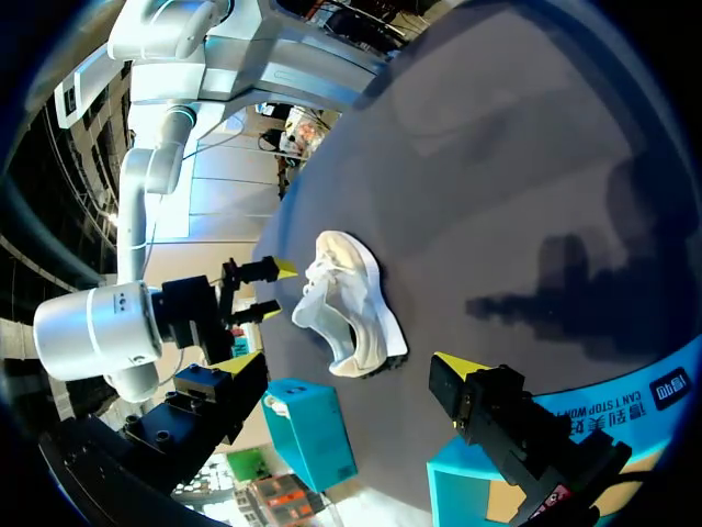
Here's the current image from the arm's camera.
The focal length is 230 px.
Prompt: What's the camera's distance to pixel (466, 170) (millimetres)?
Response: 266 millimetres

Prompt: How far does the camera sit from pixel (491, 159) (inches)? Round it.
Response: 9 inches

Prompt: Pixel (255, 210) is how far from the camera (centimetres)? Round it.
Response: 249 centimetres

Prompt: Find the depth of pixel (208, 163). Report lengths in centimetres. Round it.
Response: 219 centimetres

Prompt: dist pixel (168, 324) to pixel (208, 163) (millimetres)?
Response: 2802 millimetres

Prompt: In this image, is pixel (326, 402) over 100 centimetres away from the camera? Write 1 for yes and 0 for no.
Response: 0

